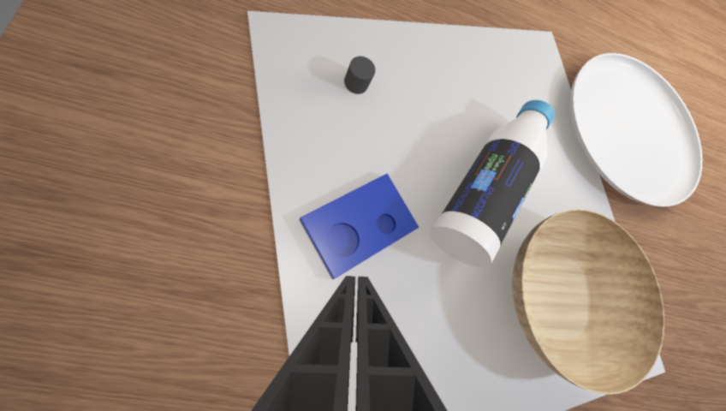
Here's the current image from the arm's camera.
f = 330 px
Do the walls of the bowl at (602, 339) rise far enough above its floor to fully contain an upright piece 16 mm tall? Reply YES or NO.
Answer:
YES
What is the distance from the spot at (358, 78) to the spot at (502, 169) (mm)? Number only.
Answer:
137
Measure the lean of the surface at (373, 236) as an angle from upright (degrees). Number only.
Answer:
90
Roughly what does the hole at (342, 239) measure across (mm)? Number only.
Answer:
26
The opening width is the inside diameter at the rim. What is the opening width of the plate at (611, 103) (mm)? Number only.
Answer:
180
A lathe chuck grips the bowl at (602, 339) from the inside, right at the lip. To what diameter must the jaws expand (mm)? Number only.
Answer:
141
